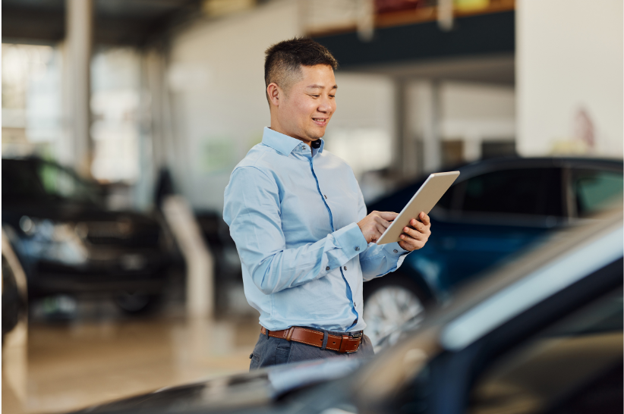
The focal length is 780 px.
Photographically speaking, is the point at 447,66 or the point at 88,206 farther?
the point at 447,66

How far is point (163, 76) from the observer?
22.1m

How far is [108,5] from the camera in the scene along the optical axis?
20.2m

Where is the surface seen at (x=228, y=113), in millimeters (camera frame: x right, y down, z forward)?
(-2190, -2470, 20594)

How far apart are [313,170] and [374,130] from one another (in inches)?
606

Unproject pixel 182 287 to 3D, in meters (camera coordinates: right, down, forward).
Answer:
(-1.79, 1.12, 10.81)

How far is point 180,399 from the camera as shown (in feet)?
5.85

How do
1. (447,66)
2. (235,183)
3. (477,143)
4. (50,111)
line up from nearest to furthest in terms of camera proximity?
(235,183) < (447,66) < (477,143) < (50,111)

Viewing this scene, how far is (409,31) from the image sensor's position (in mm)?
10531

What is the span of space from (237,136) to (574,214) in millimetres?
15697

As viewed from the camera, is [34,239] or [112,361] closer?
[112,361]

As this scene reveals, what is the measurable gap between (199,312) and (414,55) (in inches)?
177

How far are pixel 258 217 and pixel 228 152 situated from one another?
738 inches

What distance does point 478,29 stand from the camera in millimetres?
9711

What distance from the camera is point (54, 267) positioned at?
7820mm

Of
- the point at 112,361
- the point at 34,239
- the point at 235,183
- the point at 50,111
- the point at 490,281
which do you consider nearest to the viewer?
the point at 490,281

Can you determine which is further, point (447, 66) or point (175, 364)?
point (447, 66)

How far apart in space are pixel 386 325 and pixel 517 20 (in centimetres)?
453

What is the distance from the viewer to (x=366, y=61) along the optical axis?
11.1 metres

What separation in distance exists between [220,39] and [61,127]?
4712 millimetres

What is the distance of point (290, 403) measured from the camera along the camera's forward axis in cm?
155

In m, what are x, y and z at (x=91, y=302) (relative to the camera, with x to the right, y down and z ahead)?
(-2.75, 1.19, 9.74)

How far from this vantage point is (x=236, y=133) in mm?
20375
